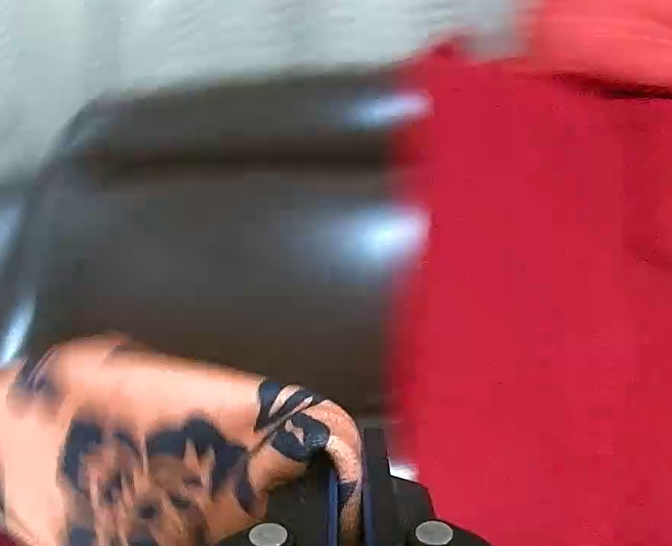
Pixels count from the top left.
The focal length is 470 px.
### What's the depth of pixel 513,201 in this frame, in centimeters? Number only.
41.6

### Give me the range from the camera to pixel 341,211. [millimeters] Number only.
452

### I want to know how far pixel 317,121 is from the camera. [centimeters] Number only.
48.0

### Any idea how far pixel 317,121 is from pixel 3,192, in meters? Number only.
0.527

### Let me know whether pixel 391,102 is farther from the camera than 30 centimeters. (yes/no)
yes

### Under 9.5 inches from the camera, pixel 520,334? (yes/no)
no

